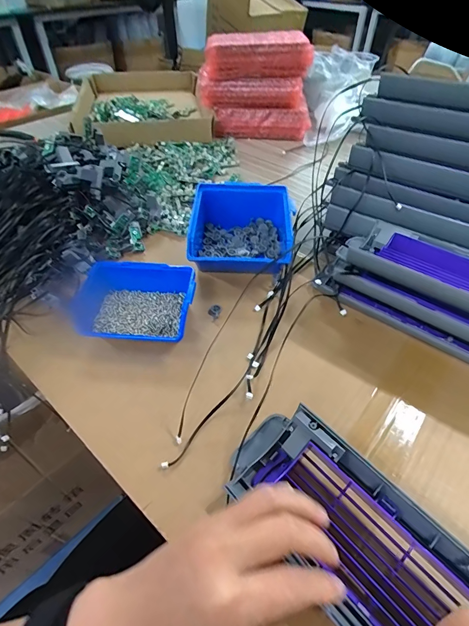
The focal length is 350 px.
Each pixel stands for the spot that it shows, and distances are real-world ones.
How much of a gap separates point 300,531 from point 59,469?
0.634m

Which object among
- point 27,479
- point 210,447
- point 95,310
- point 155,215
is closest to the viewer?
point 210,447

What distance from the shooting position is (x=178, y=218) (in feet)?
1.634

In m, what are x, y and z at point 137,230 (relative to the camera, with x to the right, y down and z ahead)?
(-0.128, -0.108, 0.453)

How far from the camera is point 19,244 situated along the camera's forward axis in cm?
39.0

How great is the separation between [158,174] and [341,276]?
14.83 inches

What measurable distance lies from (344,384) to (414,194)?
217mm

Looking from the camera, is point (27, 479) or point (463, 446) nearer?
point (463, 446)

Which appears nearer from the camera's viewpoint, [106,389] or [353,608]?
[353,608]

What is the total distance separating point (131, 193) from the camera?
47.2 cm

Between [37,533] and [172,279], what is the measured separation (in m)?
0.692

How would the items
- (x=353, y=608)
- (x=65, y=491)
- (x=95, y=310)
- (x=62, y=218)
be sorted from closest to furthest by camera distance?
(x=353, y=608)
(x=95, y=310)
(x=62, y=218)
(x=65, y=491)

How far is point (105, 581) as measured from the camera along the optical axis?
206 mm

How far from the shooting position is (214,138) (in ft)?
2.274

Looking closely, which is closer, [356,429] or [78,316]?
[356,429]

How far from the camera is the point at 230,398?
308 millimetres

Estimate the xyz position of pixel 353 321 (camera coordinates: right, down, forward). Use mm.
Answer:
(131, 9, 380)

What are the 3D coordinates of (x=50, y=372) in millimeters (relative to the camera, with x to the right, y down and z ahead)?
(-175, 57, 328)

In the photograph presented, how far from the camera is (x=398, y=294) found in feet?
1.156

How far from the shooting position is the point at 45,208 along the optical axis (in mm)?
405

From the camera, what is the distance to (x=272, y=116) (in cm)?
71.2

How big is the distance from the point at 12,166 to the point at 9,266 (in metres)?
0.180

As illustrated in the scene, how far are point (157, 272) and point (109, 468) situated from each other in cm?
19.1
